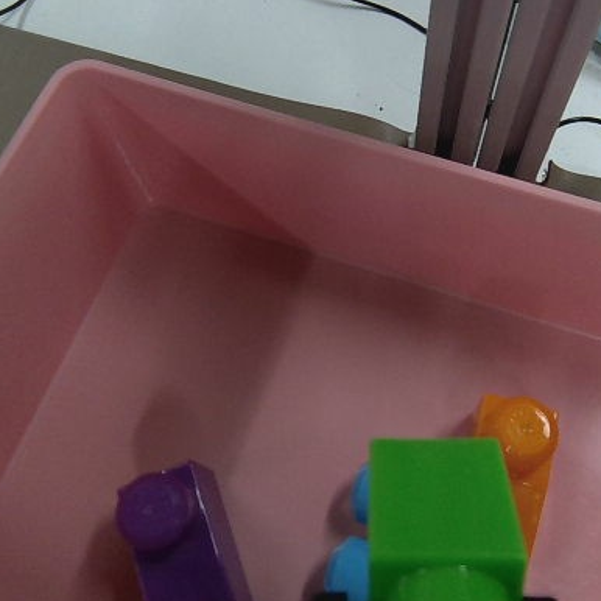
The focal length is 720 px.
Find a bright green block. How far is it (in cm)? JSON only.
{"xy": [447, 550], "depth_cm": 13.9}
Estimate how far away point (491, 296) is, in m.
0.34
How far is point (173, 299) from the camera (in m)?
0.35
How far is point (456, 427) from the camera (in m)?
0.33
